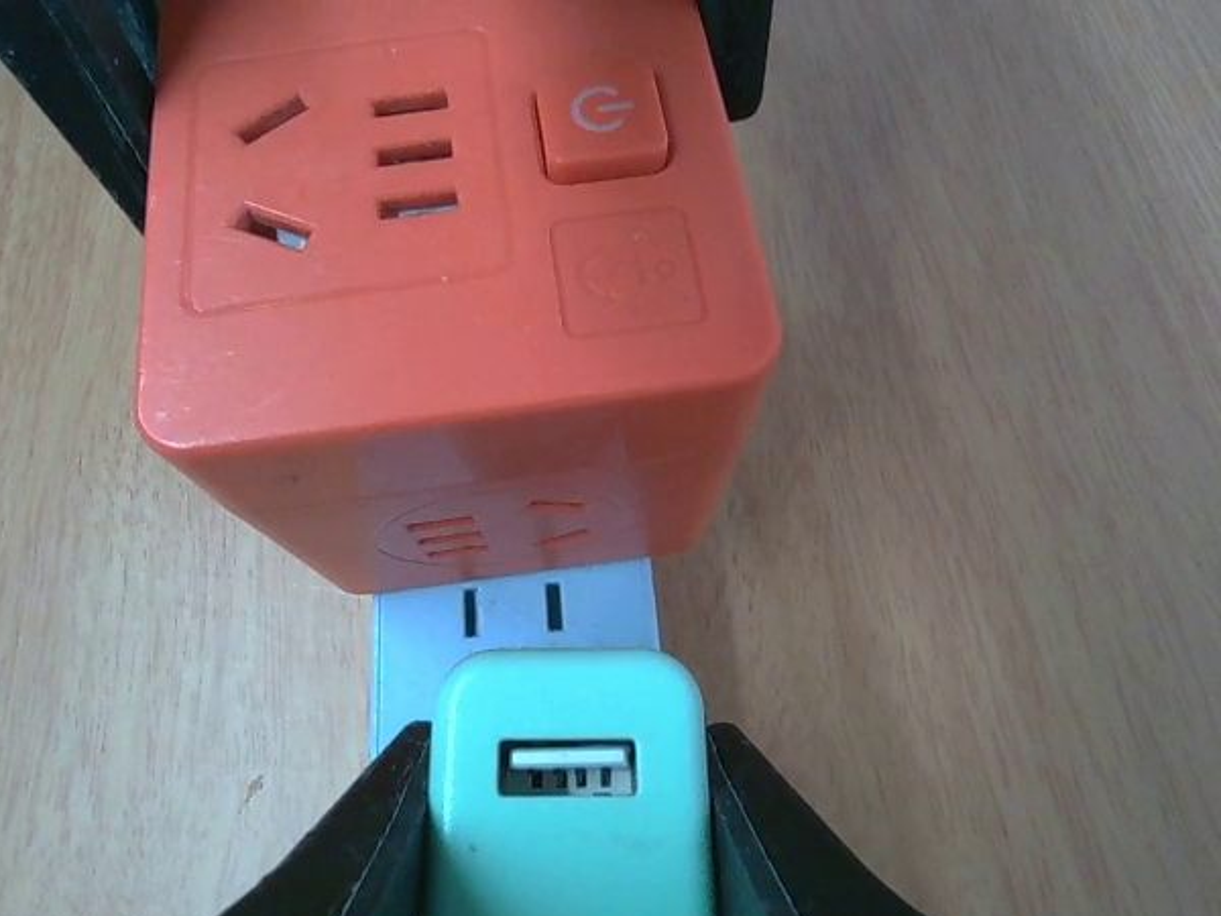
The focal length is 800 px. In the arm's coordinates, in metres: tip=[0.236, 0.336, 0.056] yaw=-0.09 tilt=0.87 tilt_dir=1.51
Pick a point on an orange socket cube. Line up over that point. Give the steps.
Orange socket cube: pixel (458, 324)
Spot straight below the gripper: (569, 766)
Offset right in the image ≈ -0.009 m
Offset up in the image ≈ 0.033 m
Image right, in the arm's axes = (cos(yaw), sin(yaw)) = (cos(-0.09), sin(-0.09)) = (0.996, -0.090)
Image up, in the arm's axes = (-sin(yaw), cos(yaw)) = (0.090, 0.996)
Move = offset right * image right + offset up * image up = -0.009 * (0.996, -0.090) + 0.033 * (0.090, 0.996) = (-0.006, 0.034) m
Goal = tip + move = (0.236, 0.336) + (-0.006, 0.034) = (0.230, 0.370) m
Length of the move = sqrt((-0.006)^2 + 0.034^2) = 0.035 m
Already lined up (within 0.02 m)? 0.035 >= 0.02, so no
